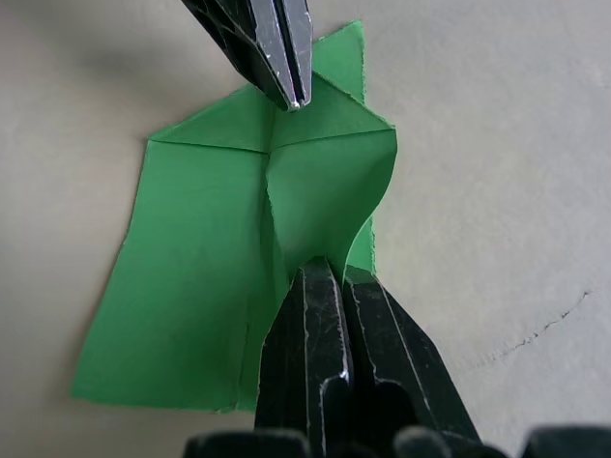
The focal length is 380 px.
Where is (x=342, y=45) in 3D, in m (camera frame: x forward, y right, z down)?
(0.141, 0.014, -0.069)

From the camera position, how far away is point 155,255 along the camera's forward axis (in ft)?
0.350

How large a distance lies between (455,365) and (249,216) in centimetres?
7.1

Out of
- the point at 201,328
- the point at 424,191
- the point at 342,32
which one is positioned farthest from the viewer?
the point at 342,32

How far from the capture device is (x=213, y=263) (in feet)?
0.356

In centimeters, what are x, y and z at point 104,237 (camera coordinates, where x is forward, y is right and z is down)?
(10.6, -5.7, 0.2)

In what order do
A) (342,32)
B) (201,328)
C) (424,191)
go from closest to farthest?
(201,328) < (424,191) < (342,32)

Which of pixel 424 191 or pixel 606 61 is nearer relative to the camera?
pixel 424 191

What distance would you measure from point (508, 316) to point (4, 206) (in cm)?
14.6

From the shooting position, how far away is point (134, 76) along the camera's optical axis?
128mm

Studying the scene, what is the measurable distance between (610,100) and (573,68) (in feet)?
0.061

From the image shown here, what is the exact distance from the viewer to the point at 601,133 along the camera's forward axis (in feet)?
0.438

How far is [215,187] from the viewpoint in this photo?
11.8cm

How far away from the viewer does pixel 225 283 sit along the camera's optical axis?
0.106 metres

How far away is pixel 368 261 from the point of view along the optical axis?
0.108 meters

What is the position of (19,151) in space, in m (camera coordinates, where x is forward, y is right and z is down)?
(0.113, -0.087, -0.024)

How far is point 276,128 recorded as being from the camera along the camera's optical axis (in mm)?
124

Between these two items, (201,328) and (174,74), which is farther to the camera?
(174,74)

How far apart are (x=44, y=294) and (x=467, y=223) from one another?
12.1 cm

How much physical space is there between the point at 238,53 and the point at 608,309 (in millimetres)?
130

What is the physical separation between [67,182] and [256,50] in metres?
0.068

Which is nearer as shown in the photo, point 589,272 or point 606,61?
point 589,272

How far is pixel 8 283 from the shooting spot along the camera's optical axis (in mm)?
98
